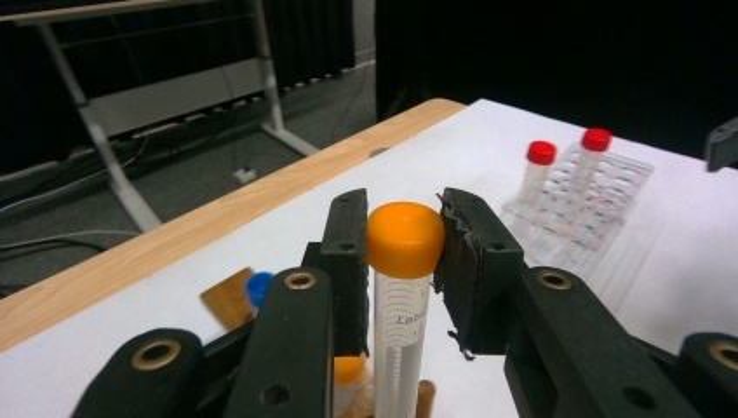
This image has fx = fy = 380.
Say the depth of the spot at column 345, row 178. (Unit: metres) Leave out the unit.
0.492
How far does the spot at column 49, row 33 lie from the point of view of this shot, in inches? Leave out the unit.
46.6
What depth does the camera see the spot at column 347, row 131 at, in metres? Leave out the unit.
1.997
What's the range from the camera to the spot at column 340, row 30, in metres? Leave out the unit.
2.502
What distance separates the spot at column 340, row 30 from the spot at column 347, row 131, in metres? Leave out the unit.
0.930
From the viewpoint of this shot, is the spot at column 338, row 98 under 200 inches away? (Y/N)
Y
